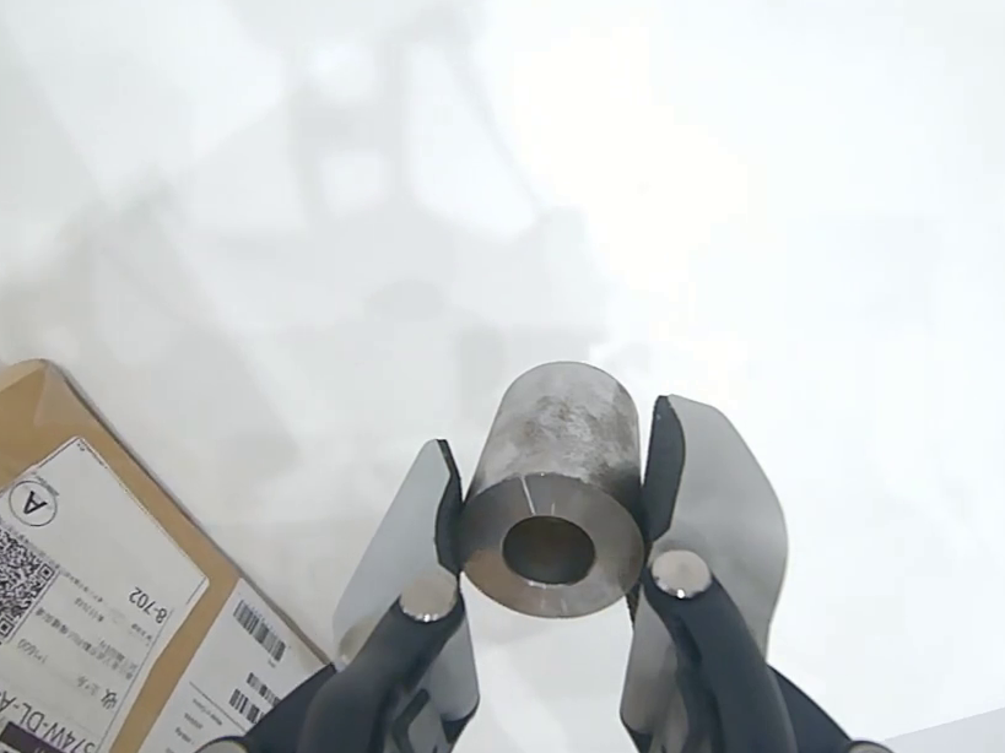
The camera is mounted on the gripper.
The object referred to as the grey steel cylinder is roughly 2.1 in long.
